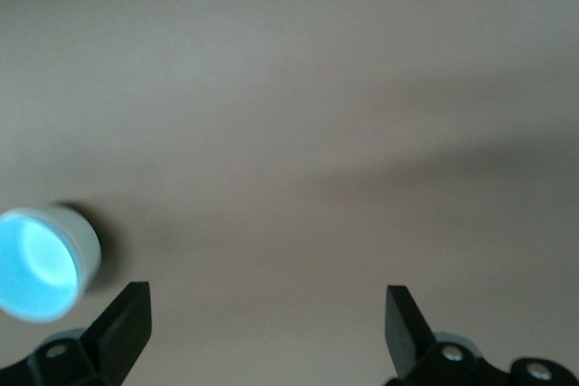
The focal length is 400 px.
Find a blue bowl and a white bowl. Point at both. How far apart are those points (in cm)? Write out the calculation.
Blue bowl: pixel (26, 266), depth ≈ 45.6 cm
White bowl: pixel (87, 249), depth ≈ 44.0 cm
Difference across the image ≈ 8.3 cm
Depth difference = 45.6 - 44.0 = 1.6 cm
Straight-line distance = √(difference across the image² + depth difference²) = √(8.3² + 1.6²) = 8.5 cm
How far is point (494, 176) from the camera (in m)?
0.38
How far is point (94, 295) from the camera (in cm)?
47.9
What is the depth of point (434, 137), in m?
0.38
